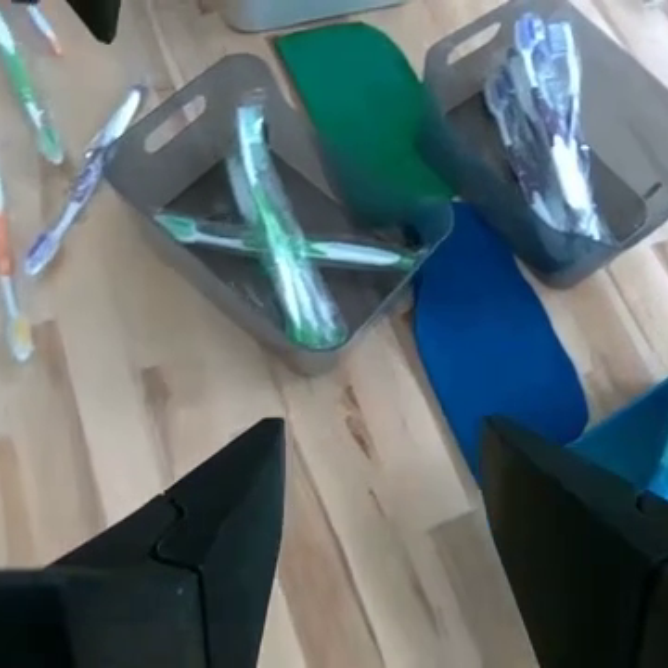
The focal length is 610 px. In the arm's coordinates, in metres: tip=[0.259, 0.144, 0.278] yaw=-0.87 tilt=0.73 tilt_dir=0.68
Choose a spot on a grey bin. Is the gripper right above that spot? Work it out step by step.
Grey bin: pixel (566, 128)
Going straight down, the gripper lands at: (340, 528)
Error right in the image ≈ 0.154 m
Error up in the image ≈ 0.260 m
Image right, in the arm's axes = (cos(yaw), sin(yaw)) = (cos(-0.87), sin(-0.87)) = (0.645, -0.764)
Image up, in the arm's axes = (-sin(yaw), cos(yaw)) = (0.764, 0.645)
Move = error right · image right + error up · image up = 0.154 · (0.645, -0.764) + 0.260 · (0.764, 0.645) = (0.298, 0.050) m
Goal = tip + move = (0.259, 0.144) + (0.298, 0.050) = (0.557, 0.194) m
Distance to move = √(0.298² + 0.050²) = 0.302 m
Lined up (within 0.02 m)? 0.302 ≥ 0.02, so no
